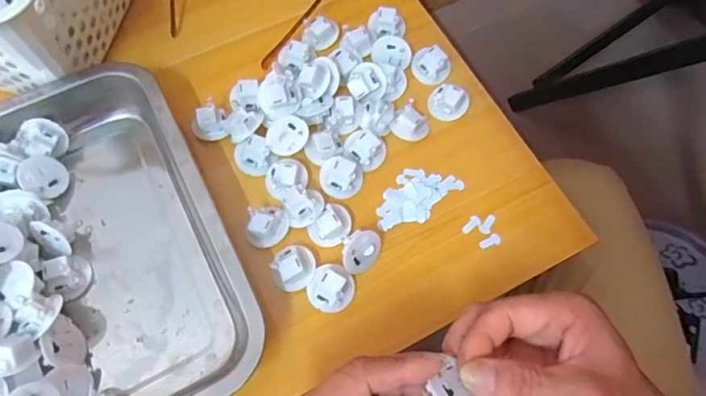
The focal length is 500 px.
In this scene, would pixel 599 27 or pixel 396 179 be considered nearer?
pixel 396 179

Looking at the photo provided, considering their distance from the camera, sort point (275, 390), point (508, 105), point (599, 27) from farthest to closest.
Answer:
point (599, 27), point (508, 105), point (275, 390)

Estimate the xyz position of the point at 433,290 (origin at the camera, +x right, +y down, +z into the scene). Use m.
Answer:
(0.057, 0.066, 0.359)

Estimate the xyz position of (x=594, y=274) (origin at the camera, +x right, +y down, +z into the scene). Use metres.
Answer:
(0.201, 0.064, 0.420)

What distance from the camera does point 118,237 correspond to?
0.37 meters

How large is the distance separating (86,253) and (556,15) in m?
1.16

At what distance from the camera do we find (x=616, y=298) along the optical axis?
41.6 centimetres

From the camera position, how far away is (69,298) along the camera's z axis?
1.140ft

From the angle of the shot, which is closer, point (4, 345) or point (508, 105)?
point (4, 345)

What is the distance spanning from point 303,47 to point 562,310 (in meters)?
0.28

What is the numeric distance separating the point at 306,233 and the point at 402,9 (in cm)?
23.0

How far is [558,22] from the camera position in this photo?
119.3 cm

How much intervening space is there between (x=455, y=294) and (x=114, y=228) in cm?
25.5

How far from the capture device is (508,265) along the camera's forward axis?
0.36 m

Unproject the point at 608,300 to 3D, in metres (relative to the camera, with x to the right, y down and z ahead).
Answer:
(0.211, 0.085, 0.415)

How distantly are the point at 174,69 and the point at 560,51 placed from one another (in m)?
1.05

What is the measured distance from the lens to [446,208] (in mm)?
383

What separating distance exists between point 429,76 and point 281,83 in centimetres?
12.6

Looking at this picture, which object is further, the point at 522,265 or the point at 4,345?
the point at 522,265

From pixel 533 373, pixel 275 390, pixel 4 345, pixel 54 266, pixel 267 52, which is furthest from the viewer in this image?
pixel 267 52

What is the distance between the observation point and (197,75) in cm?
43.2

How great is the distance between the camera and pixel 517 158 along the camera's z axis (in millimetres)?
400

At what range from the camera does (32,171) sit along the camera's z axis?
0.37 meters
